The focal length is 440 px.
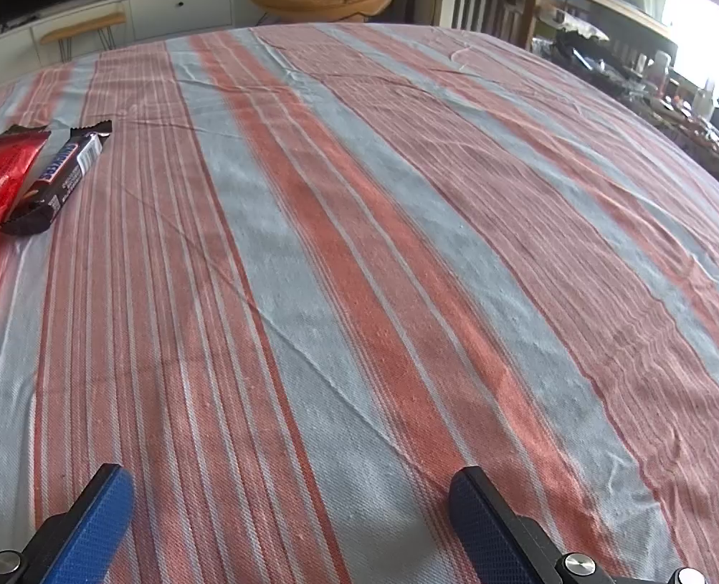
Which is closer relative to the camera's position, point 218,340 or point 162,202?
point 218,340

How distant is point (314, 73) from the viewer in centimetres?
34.9

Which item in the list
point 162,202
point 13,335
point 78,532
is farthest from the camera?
point 162,202

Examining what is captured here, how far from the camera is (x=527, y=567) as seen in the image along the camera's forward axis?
6.9 cm

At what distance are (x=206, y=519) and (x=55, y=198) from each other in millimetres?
175

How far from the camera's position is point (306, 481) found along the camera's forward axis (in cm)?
11.3

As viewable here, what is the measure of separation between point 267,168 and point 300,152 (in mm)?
25

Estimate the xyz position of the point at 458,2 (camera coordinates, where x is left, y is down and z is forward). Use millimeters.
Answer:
(-565, -1493, 1888)

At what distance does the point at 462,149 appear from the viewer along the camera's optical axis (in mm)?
269

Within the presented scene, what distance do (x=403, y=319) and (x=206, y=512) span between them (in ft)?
0.31

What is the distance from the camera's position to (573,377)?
150 mm

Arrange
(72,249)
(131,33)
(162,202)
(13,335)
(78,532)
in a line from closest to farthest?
1. (78,532)
2. (13,335)
3. (72,249)
4. (162,202)
5. (131,33)

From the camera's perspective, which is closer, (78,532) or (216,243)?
(78,532)

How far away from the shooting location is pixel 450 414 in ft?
0.44

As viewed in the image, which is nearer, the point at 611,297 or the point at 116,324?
the point at 116,324

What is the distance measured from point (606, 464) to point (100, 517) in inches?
5.99

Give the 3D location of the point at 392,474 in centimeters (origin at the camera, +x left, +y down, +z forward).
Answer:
(-1.0, 5.1, 11.8)

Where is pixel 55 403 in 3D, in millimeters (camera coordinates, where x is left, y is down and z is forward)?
(99, 34, 116)

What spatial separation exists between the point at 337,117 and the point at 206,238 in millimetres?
149

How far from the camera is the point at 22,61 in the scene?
69.44 inches

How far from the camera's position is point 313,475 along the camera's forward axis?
0.375 feet

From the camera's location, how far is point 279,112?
0.28m

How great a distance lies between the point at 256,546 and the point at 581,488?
0.332 feet
